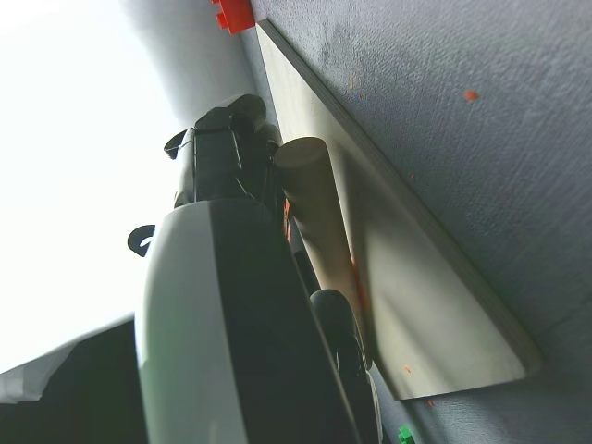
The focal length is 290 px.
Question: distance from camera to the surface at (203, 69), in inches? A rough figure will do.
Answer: About 12 inches.

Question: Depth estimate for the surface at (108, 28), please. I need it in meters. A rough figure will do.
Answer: About 0.25 meters.

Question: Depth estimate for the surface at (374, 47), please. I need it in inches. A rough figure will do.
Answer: About 4 inches.

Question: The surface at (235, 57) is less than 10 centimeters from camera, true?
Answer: No.

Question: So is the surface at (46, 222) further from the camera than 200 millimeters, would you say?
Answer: Yes.

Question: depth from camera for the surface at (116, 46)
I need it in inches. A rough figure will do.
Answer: About 10 inches.

